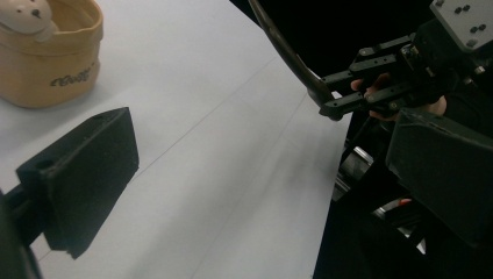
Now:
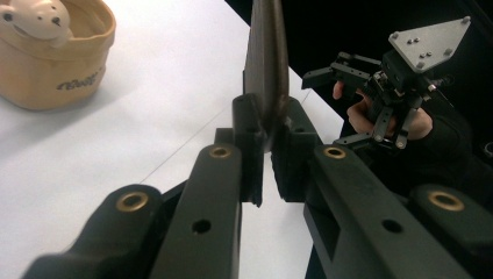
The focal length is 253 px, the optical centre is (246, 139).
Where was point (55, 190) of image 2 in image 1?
hidden
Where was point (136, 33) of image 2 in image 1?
[133, 31]
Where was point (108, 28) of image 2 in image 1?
[96, 21]
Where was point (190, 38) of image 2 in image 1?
[187, 33]
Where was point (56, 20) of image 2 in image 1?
[36, 12]
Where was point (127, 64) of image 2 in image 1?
[124, 61]
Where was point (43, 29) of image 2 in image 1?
[24, 23]
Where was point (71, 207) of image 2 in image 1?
hidden
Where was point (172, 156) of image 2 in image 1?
[172, 147]
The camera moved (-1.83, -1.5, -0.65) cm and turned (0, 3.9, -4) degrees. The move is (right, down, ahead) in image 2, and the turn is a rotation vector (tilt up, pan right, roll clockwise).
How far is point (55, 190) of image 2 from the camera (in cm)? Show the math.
In image 1: hidden, so can't triangulate
Depth ~ 18.9 cm
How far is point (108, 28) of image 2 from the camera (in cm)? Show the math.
In image 1: (96, 21)
Lens distortion: small
With the camera's turn undone = (96, 21) rotated by (0, -3.9, 4) degrees = (81, 5)
Disparity in x = 81 - 108 = -27 px
Pixels from centre = 81 - 246 = -165 px
Depth = (focal length * move right - pixels from centre * move ahead) / disparity = (253 * (-1.83) - (-165) * (-0.65)) / (-27) = (-462.99 - 107.25) / (-27) = -570.24 / (-27) = 21.1 cm
